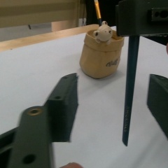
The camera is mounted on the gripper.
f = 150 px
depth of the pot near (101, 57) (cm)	27
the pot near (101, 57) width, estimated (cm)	7
